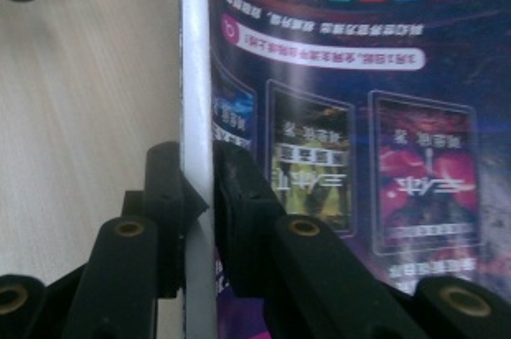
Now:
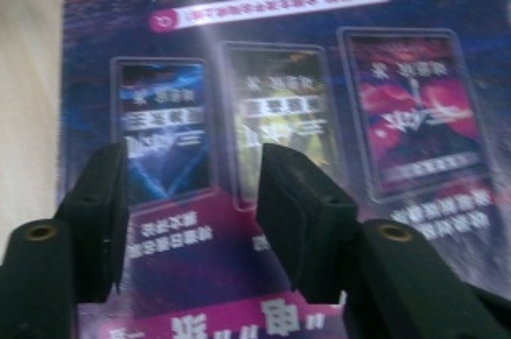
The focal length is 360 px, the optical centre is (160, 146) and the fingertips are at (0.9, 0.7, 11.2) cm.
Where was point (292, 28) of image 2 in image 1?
[329, 82]
